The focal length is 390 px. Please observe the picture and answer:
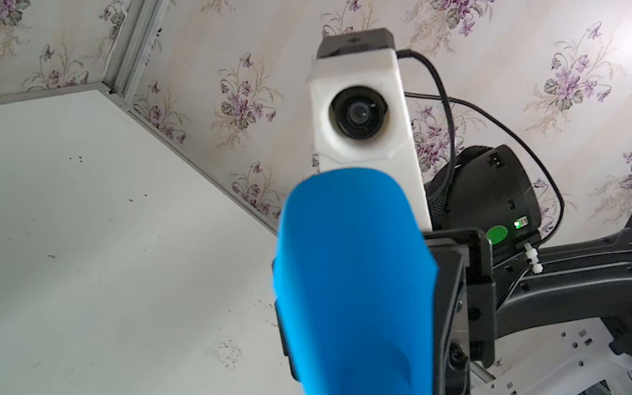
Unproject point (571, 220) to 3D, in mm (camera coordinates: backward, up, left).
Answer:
(-709, -42, -505)

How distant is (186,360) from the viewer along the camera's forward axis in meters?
0.477

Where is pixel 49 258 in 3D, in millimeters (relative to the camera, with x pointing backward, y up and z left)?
(-482, -68, 295)

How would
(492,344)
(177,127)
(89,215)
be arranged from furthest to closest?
1. (177,127)
2. (89,215)
3. (492,344)

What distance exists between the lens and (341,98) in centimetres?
15.3

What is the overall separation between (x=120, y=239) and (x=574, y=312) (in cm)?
54.3

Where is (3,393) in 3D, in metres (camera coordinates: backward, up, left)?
(-0.366, -0.162, 0.268)

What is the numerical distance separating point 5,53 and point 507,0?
2.457 ft

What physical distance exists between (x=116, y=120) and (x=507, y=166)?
67.7 centimetres

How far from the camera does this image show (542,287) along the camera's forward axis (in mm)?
302

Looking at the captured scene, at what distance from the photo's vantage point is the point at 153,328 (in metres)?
0.486

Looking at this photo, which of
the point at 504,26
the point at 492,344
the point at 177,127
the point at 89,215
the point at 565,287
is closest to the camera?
the point at 492,344

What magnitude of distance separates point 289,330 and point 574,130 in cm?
76.2

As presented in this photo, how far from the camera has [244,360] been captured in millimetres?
518

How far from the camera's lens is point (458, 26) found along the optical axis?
66.5 centimetres

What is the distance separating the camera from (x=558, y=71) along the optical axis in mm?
642

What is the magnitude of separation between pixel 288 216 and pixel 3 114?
26.46 inches

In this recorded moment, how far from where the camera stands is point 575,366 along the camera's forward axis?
385mm

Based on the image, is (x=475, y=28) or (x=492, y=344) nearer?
(x=492, y=344)

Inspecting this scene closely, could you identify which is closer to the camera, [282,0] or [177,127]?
[282,0]

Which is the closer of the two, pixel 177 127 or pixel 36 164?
pixel 36 164

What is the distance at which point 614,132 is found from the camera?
644 mm

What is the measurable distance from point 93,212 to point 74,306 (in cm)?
14.5
